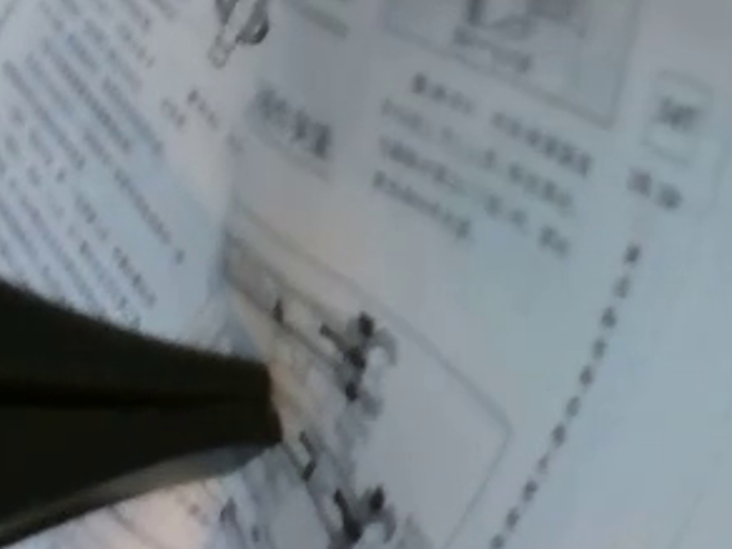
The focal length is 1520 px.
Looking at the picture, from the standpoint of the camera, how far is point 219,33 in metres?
0.287

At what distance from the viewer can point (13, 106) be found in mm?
343

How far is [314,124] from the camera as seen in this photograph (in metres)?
0.261

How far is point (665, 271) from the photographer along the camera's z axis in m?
0.203

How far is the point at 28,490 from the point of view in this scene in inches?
8.22

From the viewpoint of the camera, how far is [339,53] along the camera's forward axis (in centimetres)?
26.0

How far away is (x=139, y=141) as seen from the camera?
302 mm
